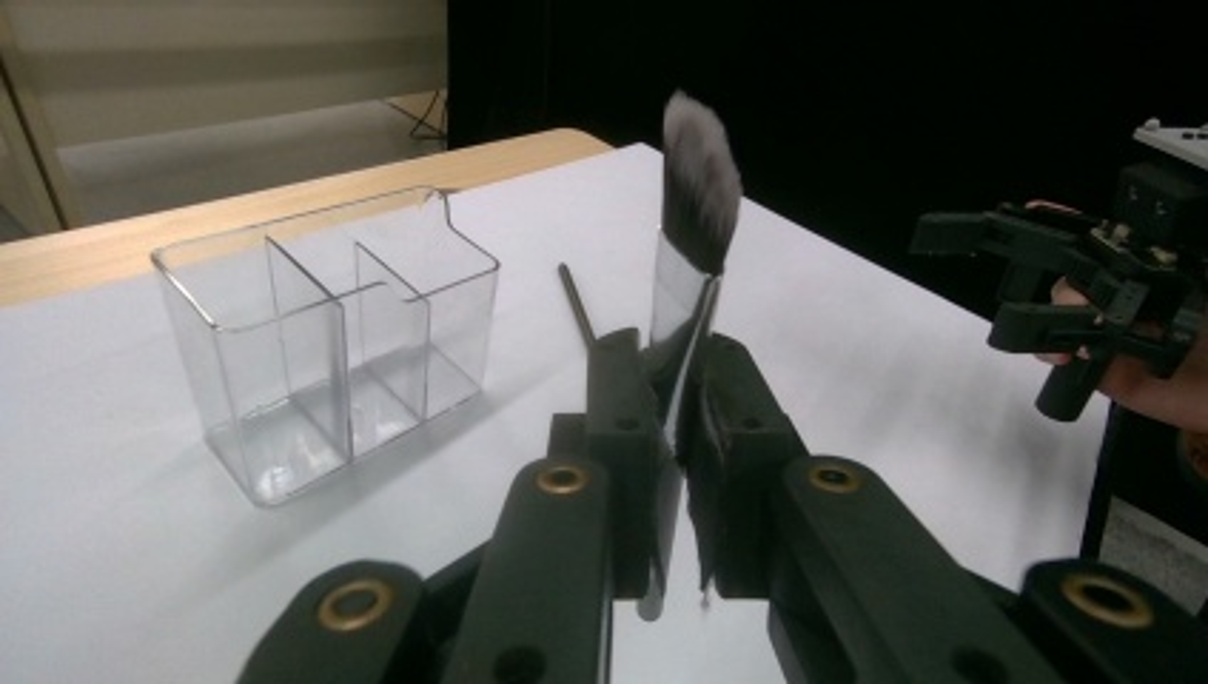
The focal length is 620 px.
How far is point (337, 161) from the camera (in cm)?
183.0
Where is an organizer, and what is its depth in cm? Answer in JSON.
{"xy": [329, 303], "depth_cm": 22.9}
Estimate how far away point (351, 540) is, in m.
0.266
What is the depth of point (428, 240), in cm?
31.8
